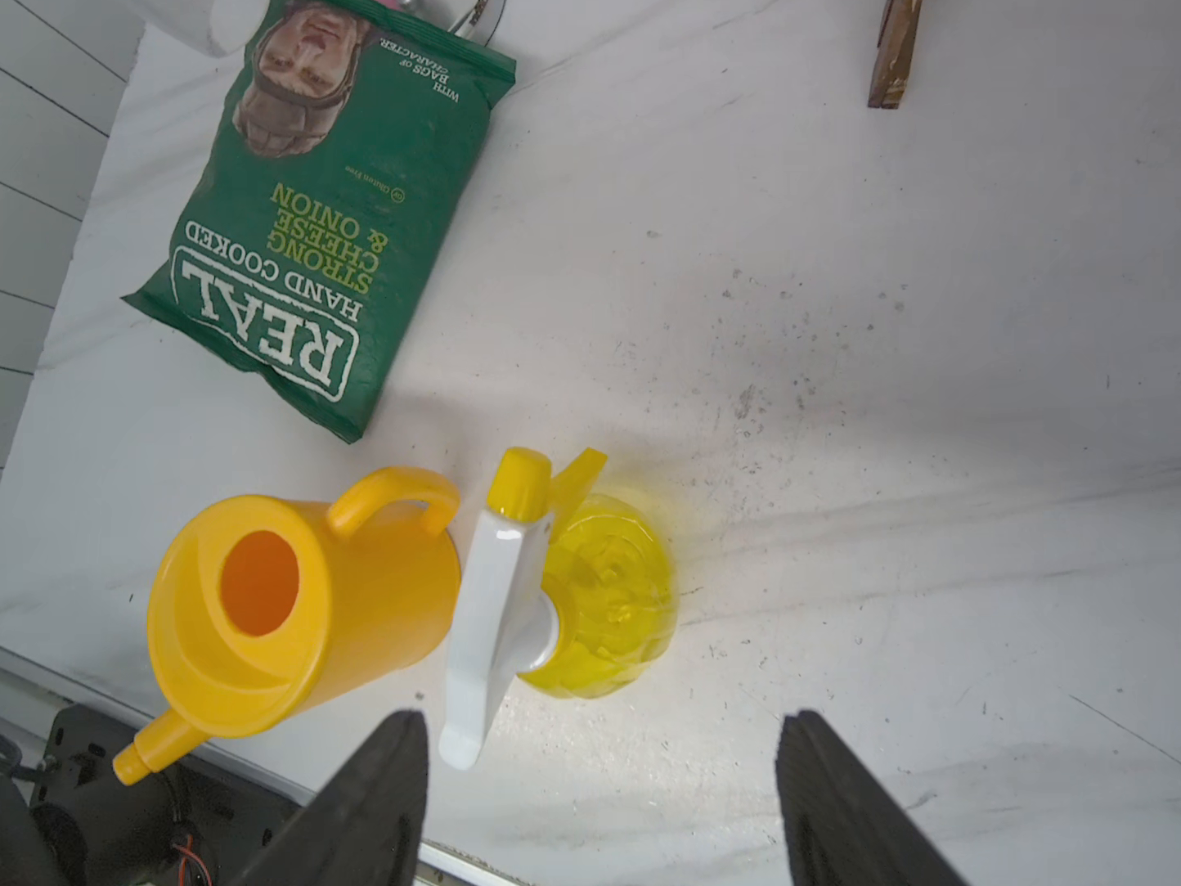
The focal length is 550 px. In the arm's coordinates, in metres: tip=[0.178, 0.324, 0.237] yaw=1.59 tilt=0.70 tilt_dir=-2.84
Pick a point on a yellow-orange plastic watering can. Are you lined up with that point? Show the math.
Yellow-orange plastic watering can: pixel (294, 645)
Spot straight below the gripper: (694, 607)
Offset right in the picture ≈ -0.157 m
Offset up in the picture ≈ -0.009 m
Picture right, in the arm's axes = (cos(yaw), sin(yaw)) = (cos(1.59), sin(1.59)) = (-0.019, 1.000)
Picture up, in the arm's axes = (-sin(yaw), cos(yaw)) = (-1.000, -0.019)
Move = offset right × picture right + offset up × picture up = -0.157 × (-0.019, 1.000) + (-0.009) × (-1.000, -0.019) = (0.012, -0.157) m
New position = tip + move = (0.178, 0.324) + (0.012, -0.157) = (0.190, 0.167) m
Length of the move = √(0.012² + (-0.157)²) = 0.157 m
Lined up (within 0.02 m)? 0.157 ≥ 0.02, so no
